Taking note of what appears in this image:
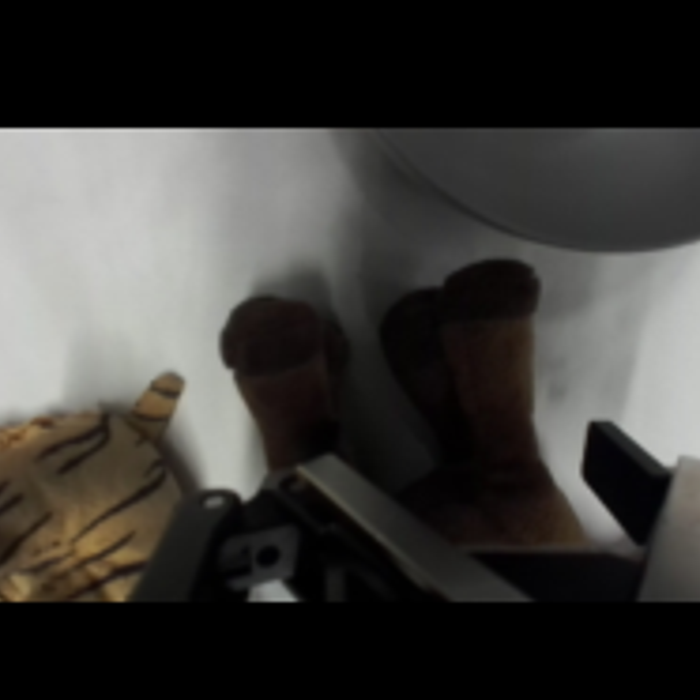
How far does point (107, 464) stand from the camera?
142 millimetres

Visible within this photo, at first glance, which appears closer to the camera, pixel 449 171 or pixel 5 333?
pixel 449 171

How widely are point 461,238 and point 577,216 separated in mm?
46

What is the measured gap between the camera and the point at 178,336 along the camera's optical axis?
0.18 metres

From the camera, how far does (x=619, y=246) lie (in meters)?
0.12

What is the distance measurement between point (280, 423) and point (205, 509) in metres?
0.06

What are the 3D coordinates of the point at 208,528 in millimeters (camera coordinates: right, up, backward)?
(-28, -36, -92)

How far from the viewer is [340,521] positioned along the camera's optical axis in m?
0.10

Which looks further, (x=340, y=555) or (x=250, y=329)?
(x=250, y=329)

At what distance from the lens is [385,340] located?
0.17 m

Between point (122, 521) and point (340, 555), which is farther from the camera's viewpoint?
point (122, 521)

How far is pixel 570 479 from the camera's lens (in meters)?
0.20

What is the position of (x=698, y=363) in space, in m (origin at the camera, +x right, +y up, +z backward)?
(0.154, -0.006, -0.194)

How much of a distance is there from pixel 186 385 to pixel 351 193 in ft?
0.32

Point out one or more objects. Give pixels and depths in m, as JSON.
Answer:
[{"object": "tan speckled toy", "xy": [54, 509], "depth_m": 0.126}, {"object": "deer", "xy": [487, 423], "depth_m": 0.159}]

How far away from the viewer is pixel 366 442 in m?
0.19

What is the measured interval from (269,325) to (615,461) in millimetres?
112

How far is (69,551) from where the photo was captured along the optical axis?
0.430ft
